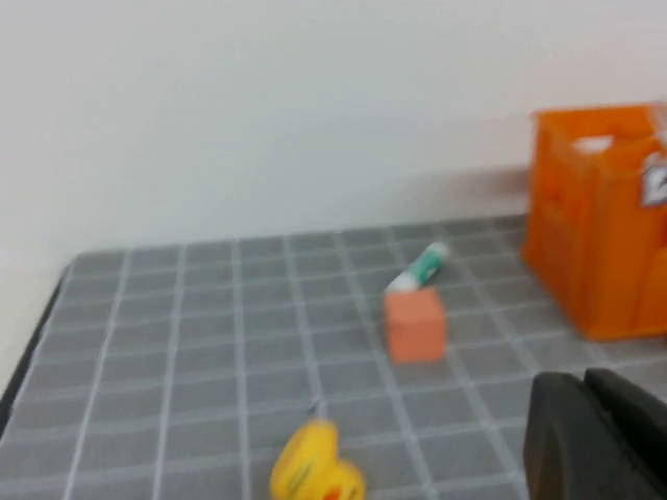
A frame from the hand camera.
What's the depth of the point at (653, 278) in this frame in millimetres? Use a full sentence.
The distance from the camera to the point at (653, 278) is 433 mm.
distance camera the duck @ (314, 470)
I need it in millimetres. Use a full sentence.
The range from the camera to the duck @ (314, 470) is 314 mm.
Which is the closer of the two, the point at (213, 293) or the point at (131, 402)? Use a full sentence.
The point at (213, 293) and the point at (131, 402) differ in depth, and the closer of them is the point at (131, 402).
depth from camera for the point at (187, 477)
I need it in millimetres. Use a full sentence.
The scene depth at the point at (187, 477) is 361 mm.
Am I right that the point at (396, 163) is closer to the camera than the point at (318, 353), or not? Yes or no?
no
How far from the point at (396, 163) is the duck @ (314, 470) in millimetres? Use a full sentence.
The real-world distance between the duck @ (314, 470) and the point at (396, 163) is approximately 352 mm.
Can you estimate how far the point at (213, 293) is from the point at (187, 477) in millimetres? Use a full sentence.
Measured point to point, the point at (187, 477) and the point at (213, 293) are 202 mm apart.
is the point at (346, 381) closer than 1000 mm to the camera
Yes or no?
yes
